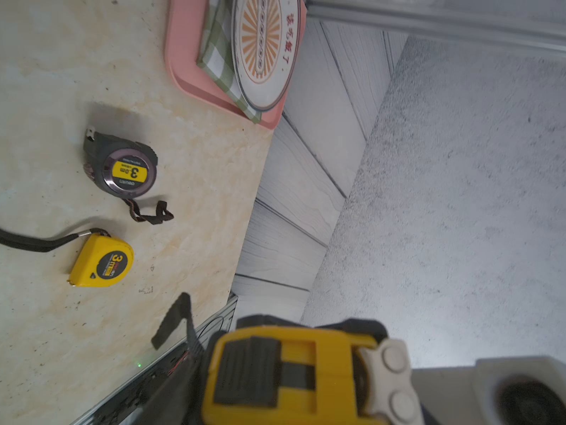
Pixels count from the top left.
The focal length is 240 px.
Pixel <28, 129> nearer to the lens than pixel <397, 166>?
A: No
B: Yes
B: Yes
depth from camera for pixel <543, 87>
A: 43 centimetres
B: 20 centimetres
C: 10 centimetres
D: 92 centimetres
A: 43 centimetres
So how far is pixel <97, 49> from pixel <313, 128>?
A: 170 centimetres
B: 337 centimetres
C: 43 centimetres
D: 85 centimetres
C: 43 centimetres
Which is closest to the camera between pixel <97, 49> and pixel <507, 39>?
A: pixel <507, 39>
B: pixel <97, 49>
B: pixel <97, 49>
